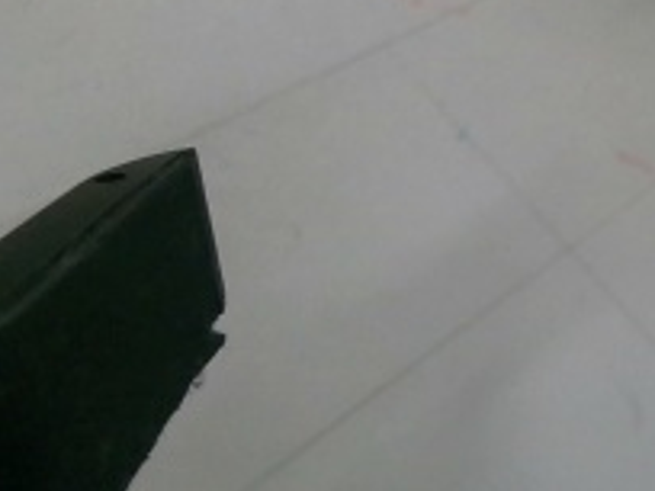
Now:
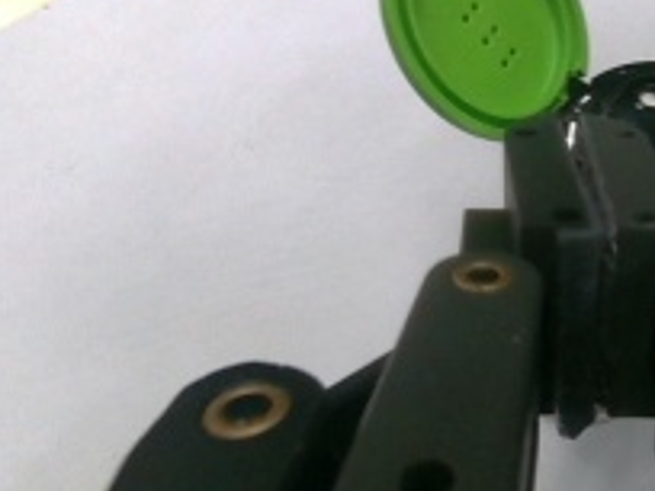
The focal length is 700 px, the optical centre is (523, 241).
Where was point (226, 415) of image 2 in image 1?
on the gripper
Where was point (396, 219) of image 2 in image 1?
out of view
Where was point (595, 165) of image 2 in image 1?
out of view
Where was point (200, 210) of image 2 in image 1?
out of view
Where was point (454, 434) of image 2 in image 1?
on the gripper
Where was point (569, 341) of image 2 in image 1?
out of view
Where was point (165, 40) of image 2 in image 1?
out of view
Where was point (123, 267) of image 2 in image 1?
out of view
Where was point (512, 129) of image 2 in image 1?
out of view
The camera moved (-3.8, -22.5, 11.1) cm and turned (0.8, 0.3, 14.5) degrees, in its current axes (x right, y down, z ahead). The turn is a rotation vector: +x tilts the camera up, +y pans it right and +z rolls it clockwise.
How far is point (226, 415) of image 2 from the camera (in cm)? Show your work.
Same point in image 1: it moves with the camera, so can't triangulate
Depth ≈ 6.1 cm
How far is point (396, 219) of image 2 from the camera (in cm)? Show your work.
Same point in image 1: out of view, so can't triangulate
Depth ≈ 22.4 cm
